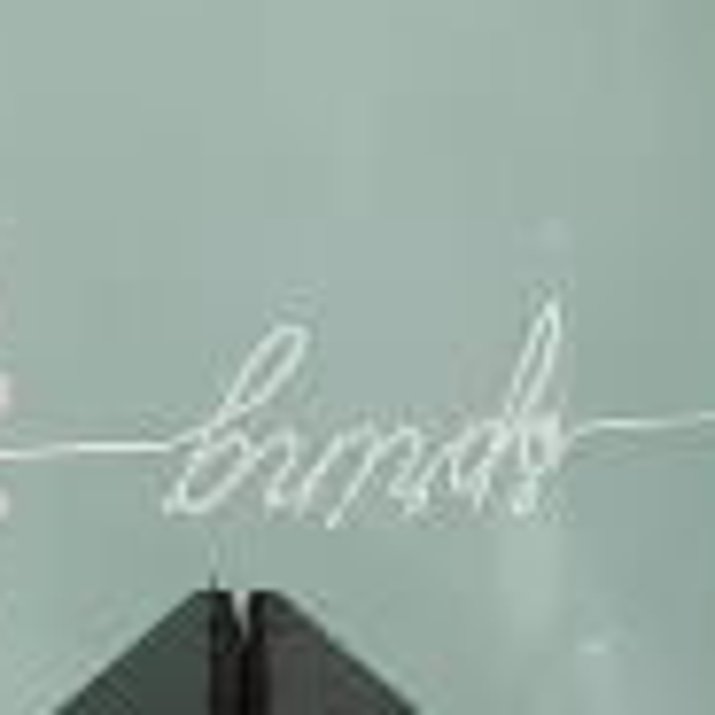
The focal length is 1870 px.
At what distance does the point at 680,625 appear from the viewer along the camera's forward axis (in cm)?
44.3

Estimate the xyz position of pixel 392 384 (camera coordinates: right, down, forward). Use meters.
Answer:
(0.007, 0.006, 0.388)

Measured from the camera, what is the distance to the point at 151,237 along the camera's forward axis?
0.354 meters

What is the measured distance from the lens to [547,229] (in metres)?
0.404

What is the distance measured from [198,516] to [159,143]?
0.074 metres

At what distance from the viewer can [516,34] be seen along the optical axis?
0.393m

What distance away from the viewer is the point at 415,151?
38.3 centimetres

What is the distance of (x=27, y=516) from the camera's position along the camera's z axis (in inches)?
13.71

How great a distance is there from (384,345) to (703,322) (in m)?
0.087

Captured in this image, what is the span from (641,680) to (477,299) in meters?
0.106

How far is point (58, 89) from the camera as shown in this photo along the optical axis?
33.9 cm

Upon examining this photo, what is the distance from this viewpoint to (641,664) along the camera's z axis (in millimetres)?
439

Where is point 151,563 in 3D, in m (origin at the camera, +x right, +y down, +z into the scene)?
(-0.040, 0.040, 0.364)

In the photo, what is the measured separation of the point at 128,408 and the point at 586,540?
0.121 metres

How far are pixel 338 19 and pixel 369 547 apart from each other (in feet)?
0.358

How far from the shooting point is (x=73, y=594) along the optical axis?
356mm

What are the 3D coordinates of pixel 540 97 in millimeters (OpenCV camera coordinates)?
(39, -55, 399)
